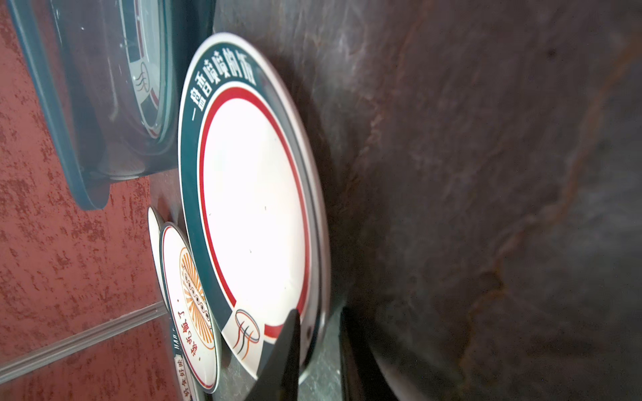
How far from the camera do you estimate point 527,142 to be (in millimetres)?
48

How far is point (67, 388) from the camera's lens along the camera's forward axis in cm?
63.0

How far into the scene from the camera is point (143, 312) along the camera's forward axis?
795 millimetres

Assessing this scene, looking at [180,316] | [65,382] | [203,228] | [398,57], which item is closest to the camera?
[398,57]

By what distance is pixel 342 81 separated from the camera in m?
0.08

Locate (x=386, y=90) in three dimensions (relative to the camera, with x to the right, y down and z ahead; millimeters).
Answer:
(22, -31, 70)

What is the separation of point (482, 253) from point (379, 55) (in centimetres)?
6.1

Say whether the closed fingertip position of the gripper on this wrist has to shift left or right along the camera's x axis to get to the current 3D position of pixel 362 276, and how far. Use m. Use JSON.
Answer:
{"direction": "right", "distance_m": 0.019}

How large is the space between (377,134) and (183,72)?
154 millimetres

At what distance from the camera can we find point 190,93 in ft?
0.48

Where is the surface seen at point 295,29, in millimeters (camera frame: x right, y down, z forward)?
(-9, -66, 96)

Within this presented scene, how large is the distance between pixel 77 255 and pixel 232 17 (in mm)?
697

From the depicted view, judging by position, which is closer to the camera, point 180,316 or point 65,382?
point 180,316

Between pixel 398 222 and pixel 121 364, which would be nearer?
pixel 398 222

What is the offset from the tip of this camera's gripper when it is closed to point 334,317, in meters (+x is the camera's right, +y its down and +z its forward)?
(0.009, 0.002, 0.008)

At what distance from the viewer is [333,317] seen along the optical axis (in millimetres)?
103

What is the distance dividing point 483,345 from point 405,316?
22 mm

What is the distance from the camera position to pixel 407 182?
0.07 m

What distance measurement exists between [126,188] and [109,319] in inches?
20.83

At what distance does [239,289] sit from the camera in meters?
0.16

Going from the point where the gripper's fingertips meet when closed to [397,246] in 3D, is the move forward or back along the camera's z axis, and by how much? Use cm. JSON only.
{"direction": "back", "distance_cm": 2.0}

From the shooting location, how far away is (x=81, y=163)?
0.457 ft

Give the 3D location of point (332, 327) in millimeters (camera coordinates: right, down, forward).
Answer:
(7, 58, 105)

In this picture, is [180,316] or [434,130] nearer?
[434,130]

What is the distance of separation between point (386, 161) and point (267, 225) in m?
0.07

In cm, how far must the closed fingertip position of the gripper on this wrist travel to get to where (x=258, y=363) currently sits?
6.4

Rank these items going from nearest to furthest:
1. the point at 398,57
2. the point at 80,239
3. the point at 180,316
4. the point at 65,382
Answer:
the point at 398,57 < the point at 180,316 < the point at 80,239 < the point at 65,382
